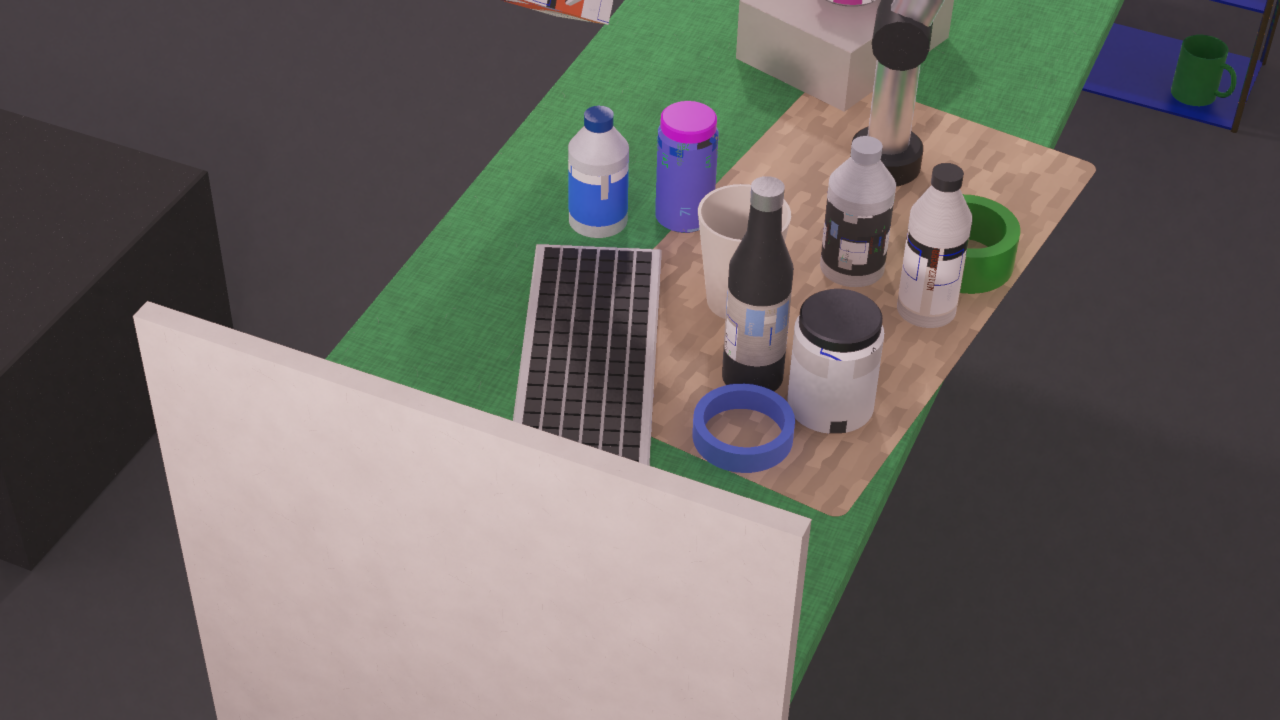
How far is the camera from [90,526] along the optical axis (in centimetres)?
282.9

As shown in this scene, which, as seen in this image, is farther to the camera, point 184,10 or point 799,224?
point 184,10

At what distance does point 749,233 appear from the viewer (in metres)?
1.755

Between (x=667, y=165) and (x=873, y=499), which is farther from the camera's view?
(x=667, y=165)

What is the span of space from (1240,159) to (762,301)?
2.054 m

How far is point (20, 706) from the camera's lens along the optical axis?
258.9 cm

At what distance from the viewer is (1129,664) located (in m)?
2.679

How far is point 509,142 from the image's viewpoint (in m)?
2.157

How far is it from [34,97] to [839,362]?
233.2 cm

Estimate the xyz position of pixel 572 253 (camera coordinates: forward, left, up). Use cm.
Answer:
(198.9, 6.9, 10.9)

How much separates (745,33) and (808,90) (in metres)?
0.102

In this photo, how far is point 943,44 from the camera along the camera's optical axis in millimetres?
2320

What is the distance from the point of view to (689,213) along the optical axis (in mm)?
2019

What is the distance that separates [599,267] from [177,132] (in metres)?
1.798

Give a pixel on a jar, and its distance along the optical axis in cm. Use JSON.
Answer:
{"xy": [835, 361], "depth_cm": 175.6}

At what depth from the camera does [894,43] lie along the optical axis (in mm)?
1990

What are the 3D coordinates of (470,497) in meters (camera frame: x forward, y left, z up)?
(1.531, 0.134, -0.109)

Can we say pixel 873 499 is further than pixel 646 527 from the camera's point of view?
Yes
